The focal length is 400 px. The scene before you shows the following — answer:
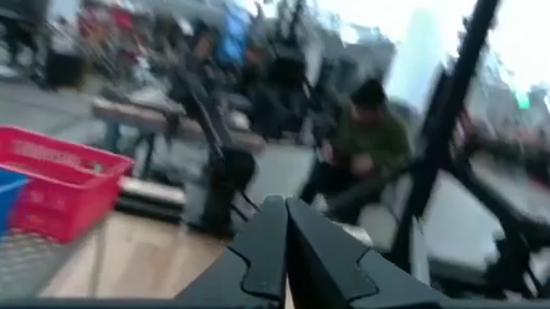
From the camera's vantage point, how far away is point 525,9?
114.01 inches

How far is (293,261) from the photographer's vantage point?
0.300 ft

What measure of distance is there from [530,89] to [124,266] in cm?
318.6

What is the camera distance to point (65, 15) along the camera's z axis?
353.7 cm

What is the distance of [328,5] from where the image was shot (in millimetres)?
3101

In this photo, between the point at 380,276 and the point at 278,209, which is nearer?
the point at 380,276

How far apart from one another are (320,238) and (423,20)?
10.737 feet

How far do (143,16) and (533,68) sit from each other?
10.443 feet

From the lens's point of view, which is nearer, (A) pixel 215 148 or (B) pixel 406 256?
(A) pixel 215 148

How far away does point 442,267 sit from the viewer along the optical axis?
84.9cm

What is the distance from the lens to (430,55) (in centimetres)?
303.9

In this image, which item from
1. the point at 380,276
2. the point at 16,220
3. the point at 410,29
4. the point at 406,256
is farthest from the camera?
the point at 410,29

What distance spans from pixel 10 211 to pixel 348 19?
310.2 centimetres

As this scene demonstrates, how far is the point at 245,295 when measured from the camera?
59mm

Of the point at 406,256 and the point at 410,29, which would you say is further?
the point at 410,29

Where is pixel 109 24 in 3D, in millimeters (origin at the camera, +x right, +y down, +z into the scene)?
(-1528, -1206, 3594)

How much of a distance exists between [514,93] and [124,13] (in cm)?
327.6

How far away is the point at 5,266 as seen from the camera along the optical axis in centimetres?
26.8

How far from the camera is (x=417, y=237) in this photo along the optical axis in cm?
77.3

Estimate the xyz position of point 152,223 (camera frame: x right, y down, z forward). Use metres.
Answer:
(-0.208, 0.117, 0.665)

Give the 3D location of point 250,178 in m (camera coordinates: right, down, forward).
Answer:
(-0.047, 0.043, 0.737)

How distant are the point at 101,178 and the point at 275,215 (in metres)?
0.307

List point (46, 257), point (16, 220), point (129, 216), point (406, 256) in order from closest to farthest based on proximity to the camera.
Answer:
point (46, 257) < point (16, 220) < point (129, 216) < point (406, 256)
